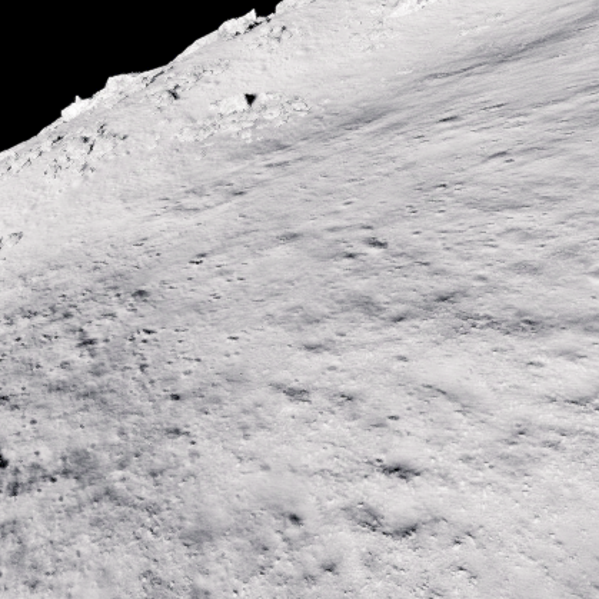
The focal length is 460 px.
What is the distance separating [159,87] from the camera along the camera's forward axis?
42.7 m

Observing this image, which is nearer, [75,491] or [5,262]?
[75,491]

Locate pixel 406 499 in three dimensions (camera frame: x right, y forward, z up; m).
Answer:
(1.92, 8.56, -3.50)

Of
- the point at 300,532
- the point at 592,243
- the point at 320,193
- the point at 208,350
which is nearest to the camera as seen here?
the point at 300,532

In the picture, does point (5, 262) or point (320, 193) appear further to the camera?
point (5, 262)

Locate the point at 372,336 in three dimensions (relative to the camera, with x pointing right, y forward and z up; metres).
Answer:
(1.89, 11.98, -0.89)

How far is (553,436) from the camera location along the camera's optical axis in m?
8.37

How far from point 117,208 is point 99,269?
901 centimetres

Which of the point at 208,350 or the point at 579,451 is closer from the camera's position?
the point at 579,451

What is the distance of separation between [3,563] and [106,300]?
10754 millimetres

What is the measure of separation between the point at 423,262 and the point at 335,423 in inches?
225

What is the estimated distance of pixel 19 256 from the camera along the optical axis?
30.8 meters

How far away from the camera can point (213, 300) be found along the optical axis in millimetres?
16156

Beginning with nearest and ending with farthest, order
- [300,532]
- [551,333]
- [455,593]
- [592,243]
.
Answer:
1. [455,593]
2. [300,532]
3. [551,333]
4. [592,243]

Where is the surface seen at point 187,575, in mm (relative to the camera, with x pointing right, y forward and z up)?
(-2006, 8959, -4914)

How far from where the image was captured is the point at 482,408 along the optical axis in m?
9.31

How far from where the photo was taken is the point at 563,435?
8320mm

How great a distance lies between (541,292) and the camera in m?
11.0

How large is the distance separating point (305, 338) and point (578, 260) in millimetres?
7258

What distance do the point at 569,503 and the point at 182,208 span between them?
2360 centimetres

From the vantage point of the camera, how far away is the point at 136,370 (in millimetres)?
14493

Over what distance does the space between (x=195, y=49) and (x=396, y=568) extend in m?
61.0

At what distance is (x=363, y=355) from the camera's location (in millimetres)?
11594
